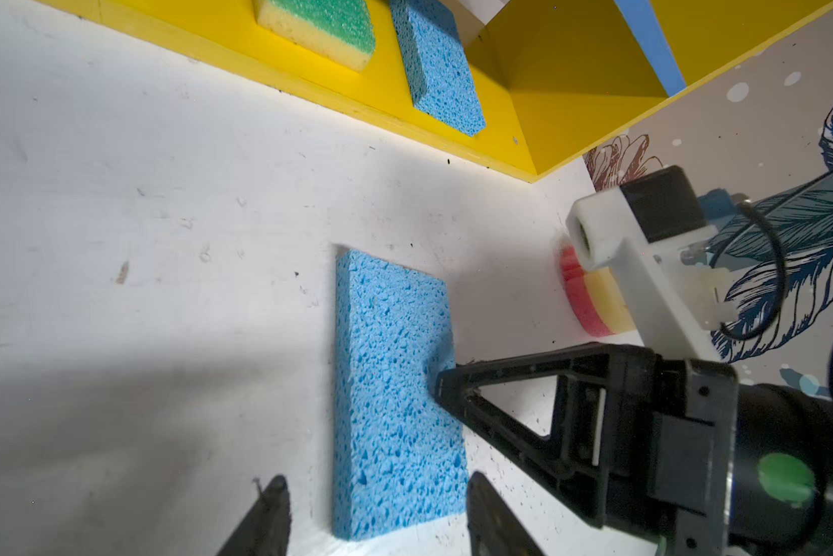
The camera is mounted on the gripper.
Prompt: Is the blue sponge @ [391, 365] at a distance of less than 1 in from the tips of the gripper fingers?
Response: no

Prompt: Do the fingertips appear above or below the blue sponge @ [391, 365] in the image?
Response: below

